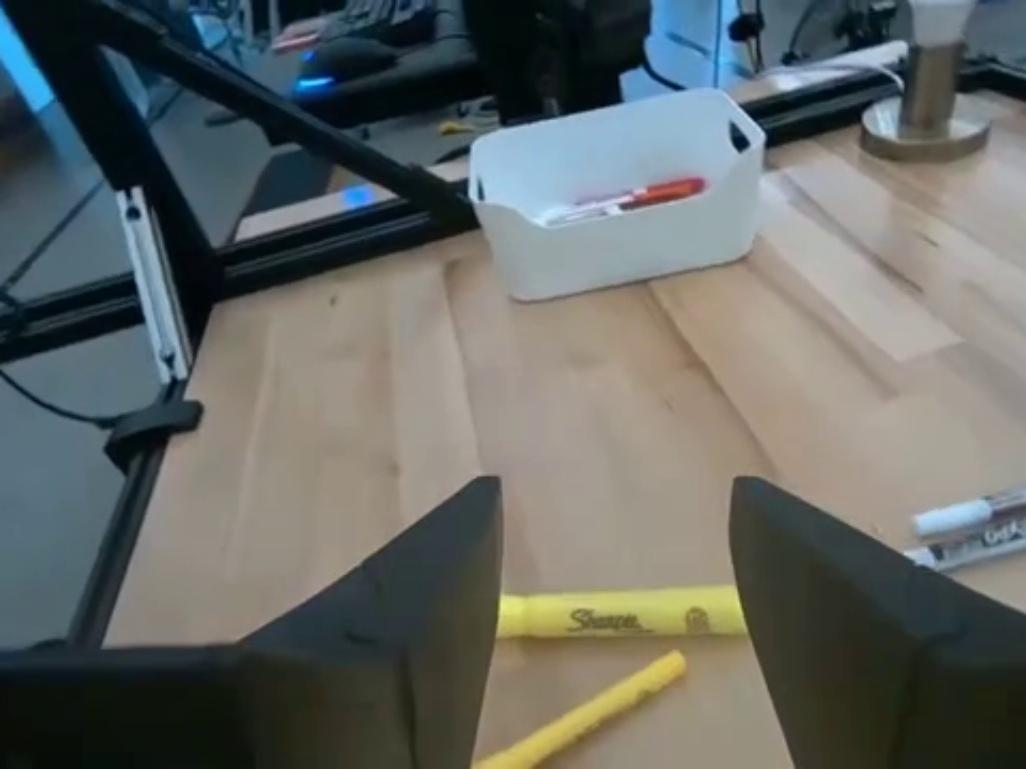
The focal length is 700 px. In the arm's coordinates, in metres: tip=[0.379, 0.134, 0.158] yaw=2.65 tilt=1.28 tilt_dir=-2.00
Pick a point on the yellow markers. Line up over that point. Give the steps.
Yellow markers: pixel (614, 620)
Going straight down, the gripper lands: below the picture
Gap right in the picture ≈ -0.018 m
Gap up in the picture ≈ 0.085 m
Picture right, in the arm's axes = (cos(yaw), sin(yaw)) = (cos(2.65), sin(2.65)) = (-0.882, 0.472)
Picture up, in the arm's axes = (-sin(yaw), cos(yaw)) = (-0.472, -0.882)
Move = gap right * picture right + gap up * picture up = -0.018 * (-0.882, 0.472) + 0.085 * (-0.472, -0.882) = (-0.024, -0.083) m
Target = tip + move = (0.379, 0.134) + (-0.024, -0.083) = (0.355, 0.051) m
Distance to move = sqrt((-0.024)^2 + (-0.083)^2) = 0.086 m
Lined up before the move (within 0.02 m)? 0.086 >= 0.02, so no
